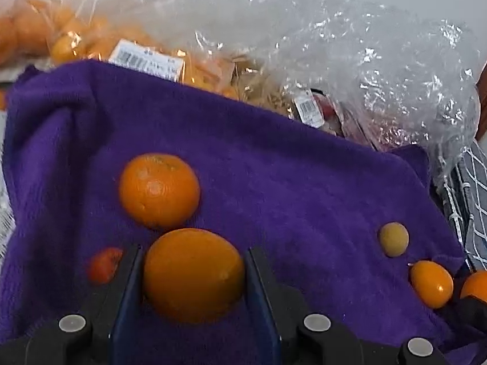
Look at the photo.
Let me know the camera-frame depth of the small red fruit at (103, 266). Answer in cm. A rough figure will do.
Its depth is about 13 cm.
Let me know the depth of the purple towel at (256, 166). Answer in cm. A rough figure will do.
Its depth is about 26 cm.
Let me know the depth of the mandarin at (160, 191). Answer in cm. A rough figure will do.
Its depth is about 17 cm.
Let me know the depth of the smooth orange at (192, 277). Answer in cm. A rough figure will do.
Its depth is about 11 cm.
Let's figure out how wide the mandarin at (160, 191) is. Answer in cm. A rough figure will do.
My estimate is 4 cm.
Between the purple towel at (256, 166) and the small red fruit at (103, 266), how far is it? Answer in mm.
Looks like 159 mm.
